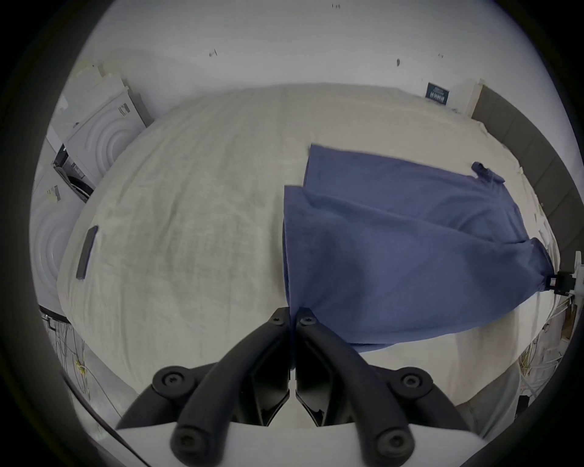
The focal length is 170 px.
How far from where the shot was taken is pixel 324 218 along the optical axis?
216mm

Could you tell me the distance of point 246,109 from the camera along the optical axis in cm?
45.6

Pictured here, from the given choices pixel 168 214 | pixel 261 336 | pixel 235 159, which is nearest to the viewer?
pixel 261 336

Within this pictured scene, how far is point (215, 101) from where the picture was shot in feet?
1.94

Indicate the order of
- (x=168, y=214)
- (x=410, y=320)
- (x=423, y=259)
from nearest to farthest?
(x=410, y=320), (x=423, y=259), (x=168, y=214)

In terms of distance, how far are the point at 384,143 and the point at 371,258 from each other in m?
0.28

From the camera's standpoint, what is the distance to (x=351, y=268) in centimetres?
18.6

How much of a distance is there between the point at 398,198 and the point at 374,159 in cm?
9.8

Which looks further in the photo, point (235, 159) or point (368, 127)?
point (368, 127)

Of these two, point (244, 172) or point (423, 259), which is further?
point (244, 172)

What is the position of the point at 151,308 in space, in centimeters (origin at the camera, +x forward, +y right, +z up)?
(18.5, -21.1, -11.2)

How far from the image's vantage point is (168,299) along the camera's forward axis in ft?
0.63

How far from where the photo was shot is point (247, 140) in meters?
0.34

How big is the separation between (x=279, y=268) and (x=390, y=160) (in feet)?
0.93

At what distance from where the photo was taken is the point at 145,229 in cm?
25.3

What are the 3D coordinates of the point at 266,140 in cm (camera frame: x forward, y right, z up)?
(33.2, -5.6, 20.0)

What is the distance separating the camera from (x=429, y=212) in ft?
0.70

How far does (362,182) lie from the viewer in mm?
249

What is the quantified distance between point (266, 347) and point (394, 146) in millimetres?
421

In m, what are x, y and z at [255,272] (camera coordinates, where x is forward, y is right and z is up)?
(0.205, -0.045, -0.047)

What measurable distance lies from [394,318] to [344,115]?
0.47m

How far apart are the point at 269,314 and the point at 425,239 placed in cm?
22.7

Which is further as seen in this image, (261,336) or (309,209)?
(309,209)
